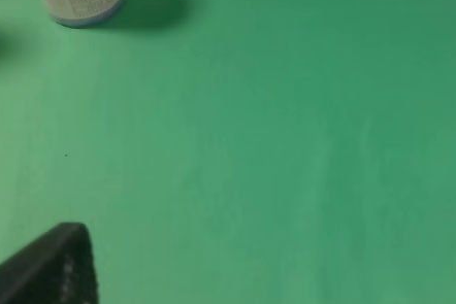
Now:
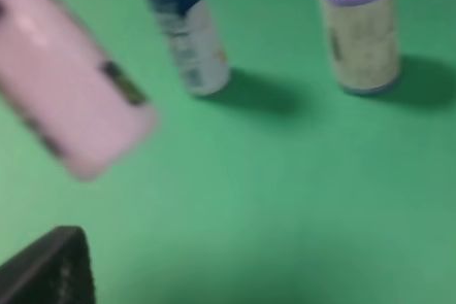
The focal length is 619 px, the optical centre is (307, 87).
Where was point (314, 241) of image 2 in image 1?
[34, 181]
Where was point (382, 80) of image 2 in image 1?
[100, 7]
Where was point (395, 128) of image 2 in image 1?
[121, 54]
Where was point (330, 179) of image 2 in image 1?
[50, 115]
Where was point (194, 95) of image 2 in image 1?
out of view
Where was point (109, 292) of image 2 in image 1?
out of view
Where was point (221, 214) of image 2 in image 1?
out of view
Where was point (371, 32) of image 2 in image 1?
out of view
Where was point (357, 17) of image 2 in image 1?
out of view
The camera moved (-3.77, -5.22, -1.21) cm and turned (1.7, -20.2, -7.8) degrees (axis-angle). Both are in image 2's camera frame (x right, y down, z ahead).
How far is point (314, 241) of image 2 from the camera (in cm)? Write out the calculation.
In image 1: (34, 181)
Lens distortion: small
Corrected for the turn = (34, 181) rotated by (-1.7, 20.2, 7.8) degrees = (257, 170)
Shift in y = 170 − 241 = -71 px
Pixels from centre = 170 − 87 = 83 px
Depth = (focal length × move down − pixels from centre × move ahead) ÷ shift = (619 × (-5.22) − 83 × (-1.21)) ÷ (-71) = (-3231.18 − (-100.43)) ÷ (-71) = -3130.75 ÷ (-71) = 44.1 cm
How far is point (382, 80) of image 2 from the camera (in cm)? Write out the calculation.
In image 1: (100, 7)
Lens distortion: small
Corrected for the turn = (100, 7) rotated by (-1.7, 20.2, 7.8) degrees = (336, 18)
Shift in y = 18 − 80 = -62 px
Pixels from centre = 18 − 87 = -69 px
Depth = (focal length × move down − pixels from centre × move ahead) ÷ shift = (619 × (-5.22) − (-69) × (-1.21)) ÷ (-62) = (-3231.18 − 83.49) ÷ (-62) = -3314.67 ÷ (-62) = 53.5 cm
